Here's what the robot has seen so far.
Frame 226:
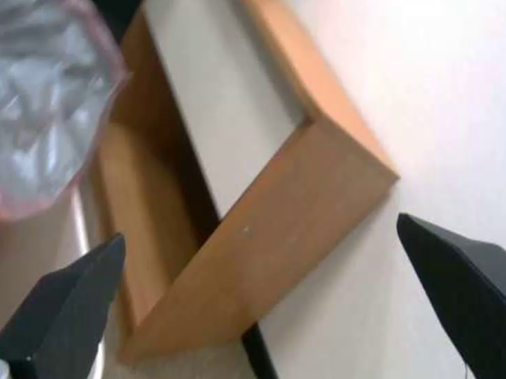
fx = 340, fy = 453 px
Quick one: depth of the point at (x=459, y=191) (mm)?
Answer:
565 millimeters
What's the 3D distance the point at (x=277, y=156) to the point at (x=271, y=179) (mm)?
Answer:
24 millimeters
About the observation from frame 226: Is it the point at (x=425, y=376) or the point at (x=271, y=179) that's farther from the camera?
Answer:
the point at (x=425, y=376)
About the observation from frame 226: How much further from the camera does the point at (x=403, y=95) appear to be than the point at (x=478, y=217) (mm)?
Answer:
94 millimeters
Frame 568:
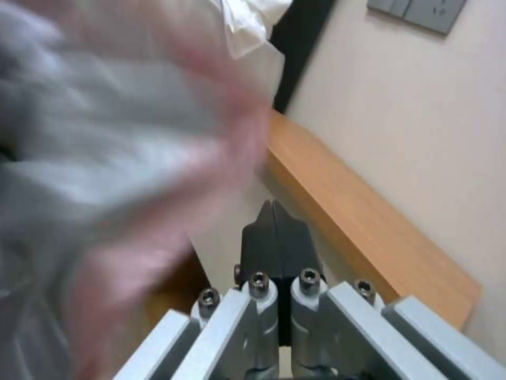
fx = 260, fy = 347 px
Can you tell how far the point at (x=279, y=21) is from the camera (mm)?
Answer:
587 millimeters
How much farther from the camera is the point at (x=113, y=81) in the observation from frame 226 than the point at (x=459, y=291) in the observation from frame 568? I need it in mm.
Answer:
80 millimeters
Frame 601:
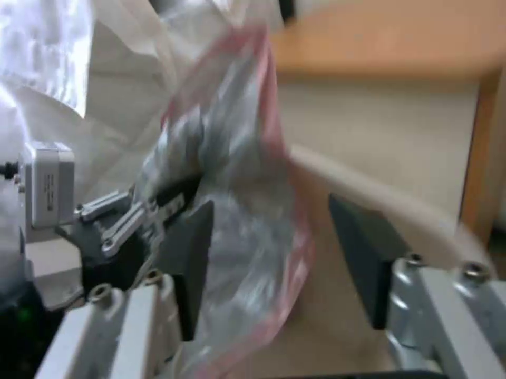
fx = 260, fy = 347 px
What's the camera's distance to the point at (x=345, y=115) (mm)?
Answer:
349 millimeters
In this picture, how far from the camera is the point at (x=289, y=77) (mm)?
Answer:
382 millimeters
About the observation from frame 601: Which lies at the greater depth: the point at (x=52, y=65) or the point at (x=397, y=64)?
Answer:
the point at (x=52, y=65)
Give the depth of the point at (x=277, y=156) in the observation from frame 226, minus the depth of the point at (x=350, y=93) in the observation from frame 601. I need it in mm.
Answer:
66 millimeters
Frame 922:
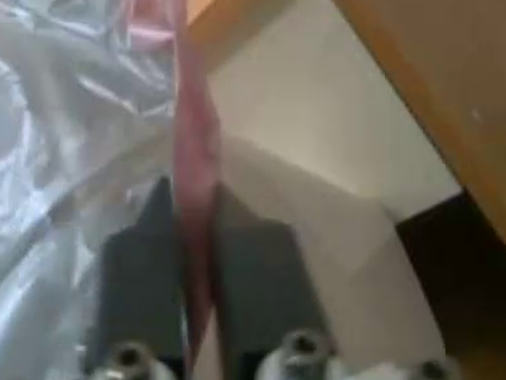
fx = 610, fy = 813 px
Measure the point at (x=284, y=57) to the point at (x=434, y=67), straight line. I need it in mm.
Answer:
88 millimeters
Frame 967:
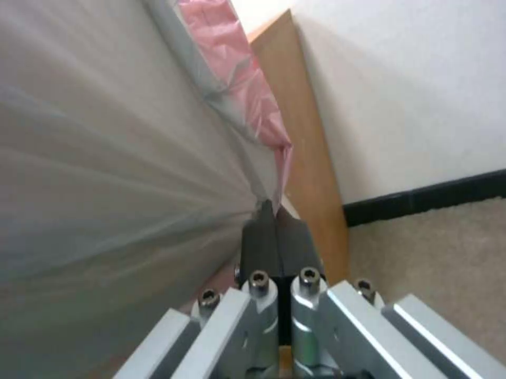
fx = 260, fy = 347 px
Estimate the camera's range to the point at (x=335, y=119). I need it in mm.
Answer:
597 millimeters
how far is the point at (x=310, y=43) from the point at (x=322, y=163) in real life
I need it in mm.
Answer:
195 millimeters
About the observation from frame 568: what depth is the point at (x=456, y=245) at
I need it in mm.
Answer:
420 millimeters
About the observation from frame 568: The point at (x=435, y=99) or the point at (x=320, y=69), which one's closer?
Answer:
the point at (x=435, y=99)
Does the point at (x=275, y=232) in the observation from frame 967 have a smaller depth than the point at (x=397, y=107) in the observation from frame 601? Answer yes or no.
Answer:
yes
